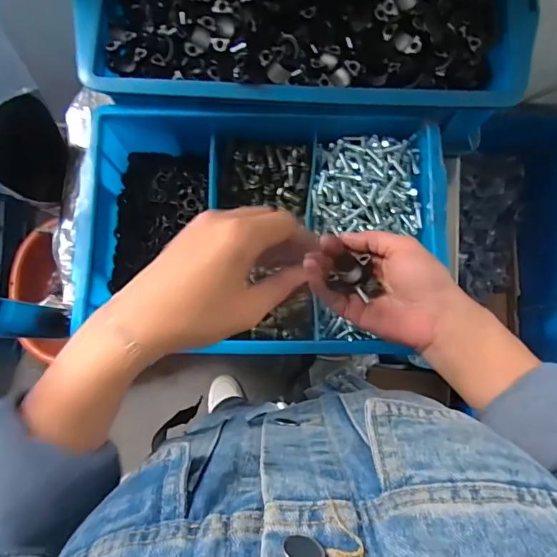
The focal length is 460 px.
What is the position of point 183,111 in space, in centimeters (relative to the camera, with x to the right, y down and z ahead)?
(-9.8, -17.3, 48.0)

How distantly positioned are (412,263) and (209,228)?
0.574 ft

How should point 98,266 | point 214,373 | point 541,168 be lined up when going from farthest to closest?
point 214,373, point 541,168, point 98,266

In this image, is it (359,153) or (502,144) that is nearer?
(359,153)

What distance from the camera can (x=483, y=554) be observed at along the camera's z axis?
166mm

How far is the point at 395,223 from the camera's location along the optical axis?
47.4 cm

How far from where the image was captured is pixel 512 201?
1.332m

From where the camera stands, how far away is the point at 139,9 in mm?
460

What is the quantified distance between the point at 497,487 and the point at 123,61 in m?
0.482

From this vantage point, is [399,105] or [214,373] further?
[214,373]

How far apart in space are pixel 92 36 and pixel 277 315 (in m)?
0.329

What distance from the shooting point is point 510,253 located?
137.8 cm

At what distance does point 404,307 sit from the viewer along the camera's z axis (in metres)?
0.366

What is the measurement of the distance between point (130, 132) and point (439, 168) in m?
0.319

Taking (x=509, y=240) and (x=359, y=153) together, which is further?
(x=509, y=240)

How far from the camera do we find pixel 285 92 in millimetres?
440

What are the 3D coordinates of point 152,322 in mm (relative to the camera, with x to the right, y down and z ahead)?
(-70, 24, 257)

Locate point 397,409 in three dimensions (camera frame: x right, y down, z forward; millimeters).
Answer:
(61, 67, 238)

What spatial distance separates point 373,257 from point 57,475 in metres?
0.280

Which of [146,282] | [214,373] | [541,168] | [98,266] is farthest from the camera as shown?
[214,373]

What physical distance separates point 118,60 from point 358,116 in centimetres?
25.0

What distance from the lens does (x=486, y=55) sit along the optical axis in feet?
1.524

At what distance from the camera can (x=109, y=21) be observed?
1.564 feet
